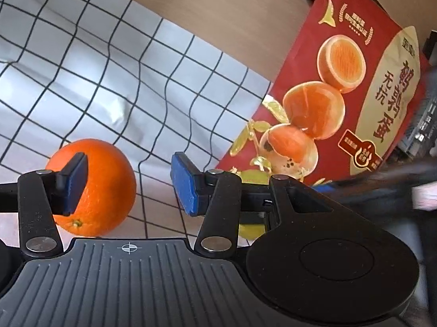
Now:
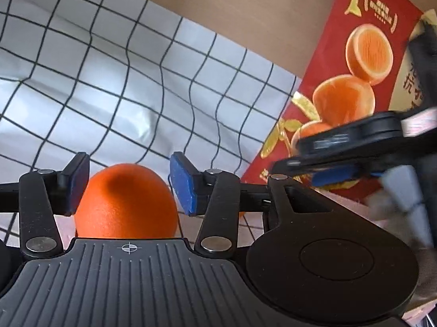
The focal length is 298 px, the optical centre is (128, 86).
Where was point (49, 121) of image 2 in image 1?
[31, 101]
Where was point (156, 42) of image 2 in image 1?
[136, 39]
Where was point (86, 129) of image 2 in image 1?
[64, 111]
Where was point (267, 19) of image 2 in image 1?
[244, 26]
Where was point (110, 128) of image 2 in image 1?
[86, 112]
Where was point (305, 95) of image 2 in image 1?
[276, 98]
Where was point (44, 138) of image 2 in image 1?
[25, 116]
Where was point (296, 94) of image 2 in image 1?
[267, 97]
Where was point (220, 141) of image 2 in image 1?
[191, 137]
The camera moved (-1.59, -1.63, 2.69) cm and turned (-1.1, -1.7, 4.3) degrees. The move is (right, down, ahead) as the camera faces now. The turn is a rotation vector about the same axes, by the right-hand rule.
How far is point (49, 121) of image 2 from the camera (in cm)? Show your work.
Match in image 1: (31, 101)
Lens distortion: small
Without the rotation = (31, 101) rotated by (1.1, 1.7, -4.3) degrees = (42, 102)
Disparity in y = 102 - 121 = -19 px
Pixels from centre = 102 - 86 = 16 px
Depth = (focal length * move down - pixels from centre * move ahead) / disparity = (298 * (-1.63) - 16 * 2.69) / (-19) = (-485.74 - 43.04) / (-19) = -528.78 / (-19) = 27.8 cm
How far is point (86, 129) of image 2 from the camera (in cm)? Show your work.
Match in image 1: (64, 111)
Lens distortion: small
Without the rotation = (64, 111) rotated by (1.1, 1.7, -4.3) degrees = (75, 109)
Disparity in y = 109 - 129 = -20 px
Pixels from centre = 109 - 86 = 23 px
Depth = (focal length * move down - pixels from centre * move ahead) / disparity = (298 * (-1.63) - 23 * 2.69) / (-20) = (-485.74 - 61.87) / (-20) = -547.61 / (-20) = 27.4 cm
